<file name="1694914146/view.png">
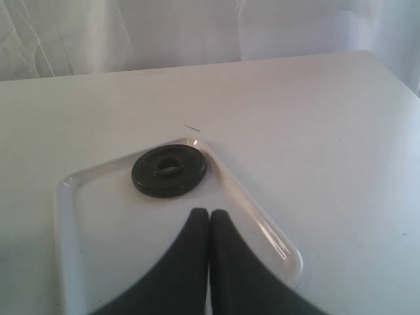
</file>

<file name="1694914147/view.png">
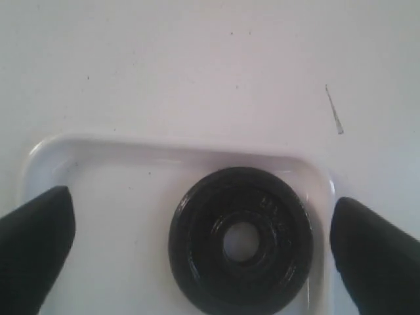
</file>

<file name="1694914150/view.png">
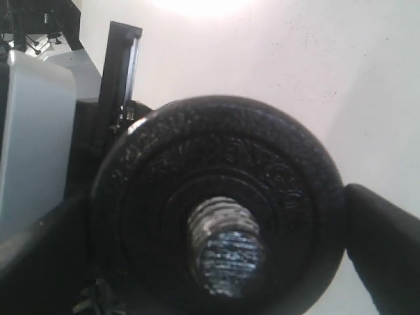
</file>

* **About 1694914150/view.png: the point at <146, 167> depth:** 3.7 inches.
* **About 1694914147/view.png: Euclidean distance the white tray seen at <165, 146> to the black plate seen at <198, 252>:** 2.9 inches.
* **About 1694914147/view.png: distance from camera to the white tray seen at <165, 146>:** 8.8 inches.
